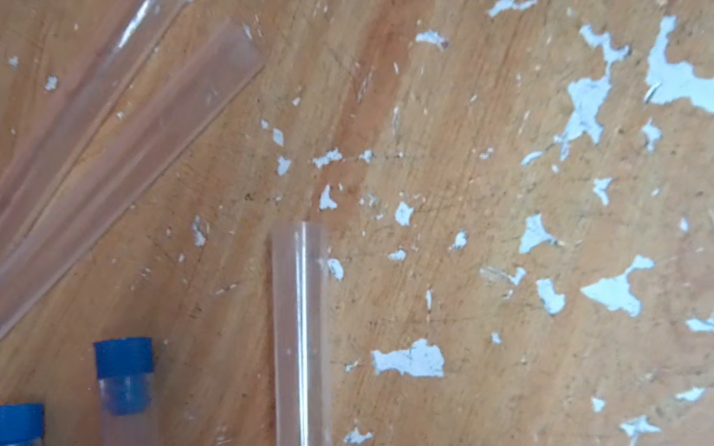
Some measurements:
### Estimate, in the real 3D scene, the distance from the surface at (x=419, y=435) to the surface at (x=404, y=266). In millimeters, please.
My estimate is 43 millimeters.

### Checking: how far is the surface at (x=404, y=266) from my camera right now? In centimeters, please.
Maybe 15.8 centimeters.

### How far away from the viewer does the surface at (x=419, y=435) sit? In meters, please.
The depth is 0.148 meters.

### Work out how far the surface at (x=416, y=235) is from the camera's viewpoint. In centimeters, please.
Looks like 15.8 centimeters.

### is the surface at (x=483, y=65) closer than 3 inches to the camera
No.

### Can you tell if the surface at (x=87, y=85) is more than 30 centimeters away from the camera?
No.

